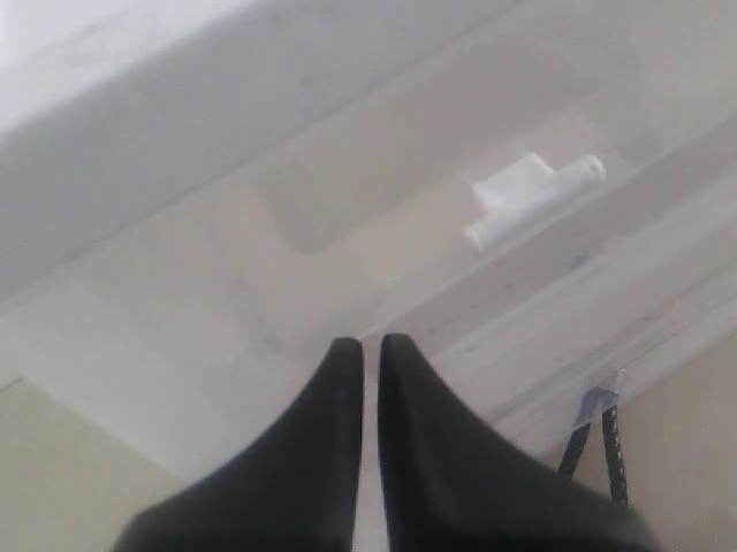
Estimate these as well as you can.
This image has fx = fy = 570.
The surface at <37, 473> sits 34.8 centimeters from the camera.
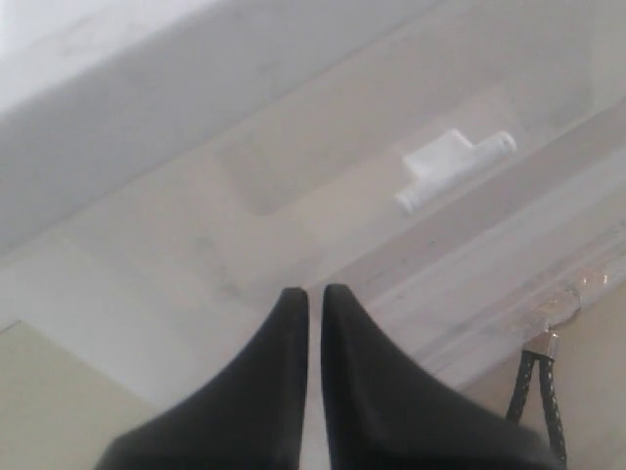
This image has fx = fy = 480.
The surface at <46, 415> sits 32.3 centimeters from the camera.
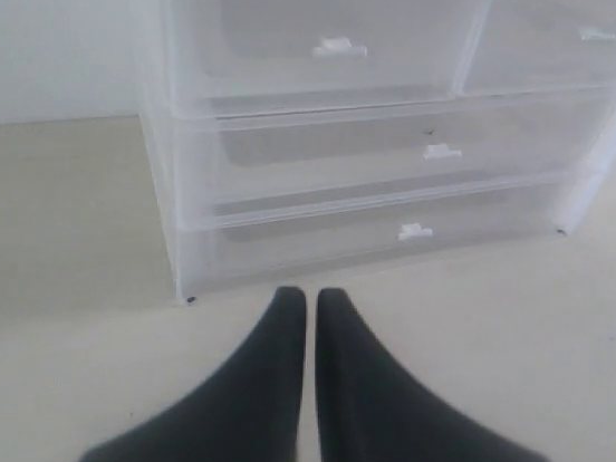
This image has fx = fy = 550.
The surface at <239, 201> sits 35.6 centimeters from the camera.
